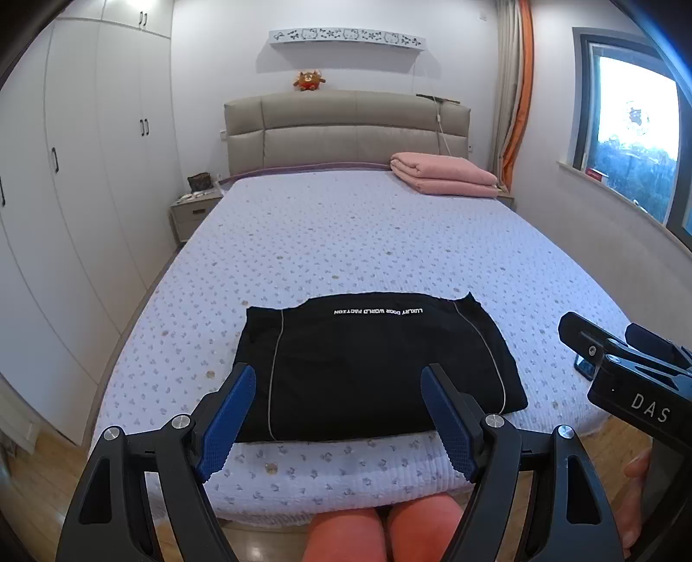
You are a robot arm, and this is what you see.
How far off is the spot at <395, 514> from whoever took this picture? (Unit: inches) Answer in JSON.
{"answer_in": 13.3}
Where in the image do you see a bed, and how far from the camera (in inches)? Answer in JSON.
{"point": [346, 242], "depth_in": 38.2}
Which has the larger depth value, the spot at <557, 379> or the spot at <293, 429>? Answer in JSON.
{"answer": "spot at <557, 379>"}
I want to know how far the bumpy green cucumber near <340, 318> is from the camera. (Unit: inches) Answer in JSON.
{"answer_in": null}
